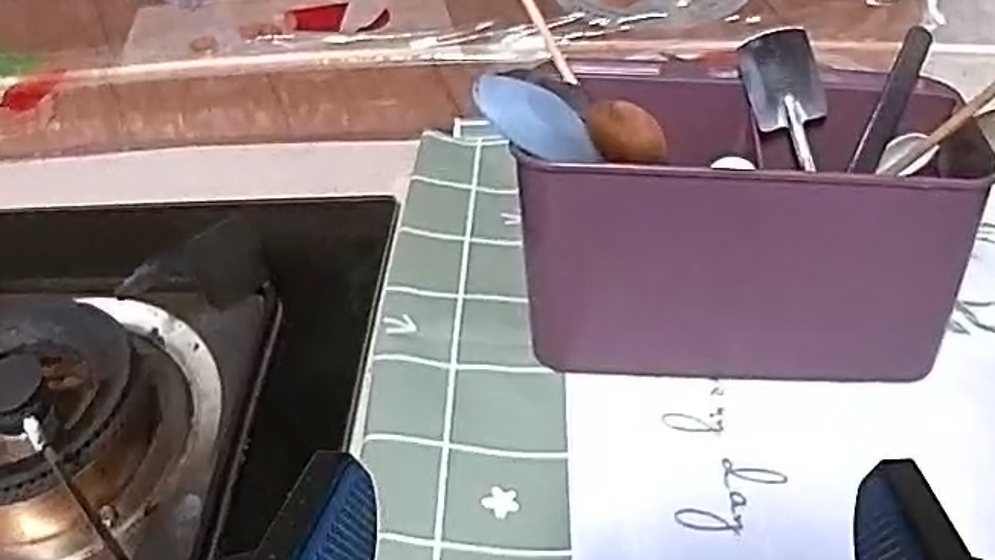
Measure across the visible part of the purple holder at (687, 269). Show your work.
Actual size ≈ 18.0 cm
Edge pixels: (520, 214), (978, 231)
Size in the image = √((978 − 520)² + (231 − 214)²) = 458 px
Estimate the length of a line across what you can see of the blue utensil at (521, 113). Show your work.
Actual size ≈ 5.4 cm
Edge pixels: (474, 90), (597, 151)
Size in the image = √((597 − 474)² + (151 − 90)²) = 137 px
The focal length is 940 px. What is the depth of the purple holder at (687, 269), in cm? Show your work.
Depth = focal length × actual size ÷ size in the image = 940 × 18.0 ÷ 458 = 36.9 cm
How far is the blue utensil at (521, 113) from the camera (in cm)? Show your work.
Depth = focal length × actual size ÷ size in the image = 940 × 5.4 ÷ 137 = 37.1 cm
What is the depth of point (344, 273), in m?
0.45
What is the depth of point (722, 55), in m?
0.56
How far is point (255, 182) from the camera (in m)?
0.53
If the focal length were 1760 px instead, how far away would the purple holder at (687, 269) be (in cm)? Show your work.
Depth = focal length × actual size ÷ size in the image = 1760 × 18.0 ÷ 458 = 69.2 cm
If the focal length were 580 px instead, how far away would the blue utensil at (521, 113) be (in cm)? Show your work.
Depth = focal length × actual size ÷ size in the image = 580 × 5.4 ÷ 137 = 22.9 cm
